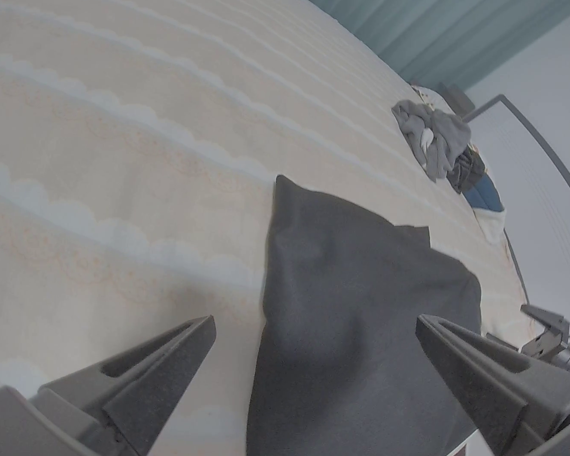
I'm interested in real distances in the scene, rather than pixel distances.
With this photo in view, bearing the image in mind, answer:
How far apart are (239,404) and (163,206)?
108mm

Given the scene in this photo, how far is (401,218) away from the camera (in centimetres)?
24.8

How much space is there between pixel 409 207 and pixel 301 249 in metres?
0.210

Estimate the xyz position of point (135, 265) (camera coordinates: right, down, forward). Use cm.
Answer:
(-7.1, 1.8, 9.7)

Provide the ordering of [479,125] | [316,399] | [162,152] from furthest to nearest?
[479,125]
[162,152]
[316,399]

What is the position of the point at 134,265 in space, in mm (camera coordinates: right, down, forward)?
(-72, 18, 96)

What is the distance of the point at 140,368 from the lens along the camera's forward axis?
0.055 m

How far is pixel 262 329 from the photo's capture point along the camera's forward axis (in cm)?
11.7

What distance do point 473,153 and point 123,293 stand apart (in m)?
0.749

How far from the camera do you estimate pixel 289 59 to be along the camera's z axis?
273 mm

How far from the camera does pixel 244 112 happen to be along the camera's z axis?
0.176 metres

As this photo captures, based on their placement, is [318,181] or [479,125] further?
[479,125]

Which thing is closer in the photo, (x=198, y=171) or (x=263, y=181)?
(x=198, y=171)

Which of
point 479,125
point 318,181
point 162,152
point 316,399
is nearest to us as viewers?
point 316,399

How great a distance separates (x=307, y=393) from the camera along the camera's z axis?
0.101 m

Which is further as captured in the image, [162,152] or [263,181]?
[263,181]

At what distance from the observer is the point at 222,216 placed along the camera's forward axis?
13.2 cm

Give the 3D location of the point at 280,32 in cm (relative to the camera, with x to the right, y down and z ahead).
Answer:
(-1.7, -33.8, 30.7)

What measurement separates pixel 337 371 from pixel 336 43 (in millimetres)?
728

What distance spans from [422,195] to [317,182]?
0.241m

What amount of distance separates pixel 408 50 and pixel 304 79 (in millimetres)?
1413

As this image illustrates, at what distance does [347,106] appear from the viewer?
30.3 centimetres

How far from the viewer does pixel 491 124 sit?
896mm
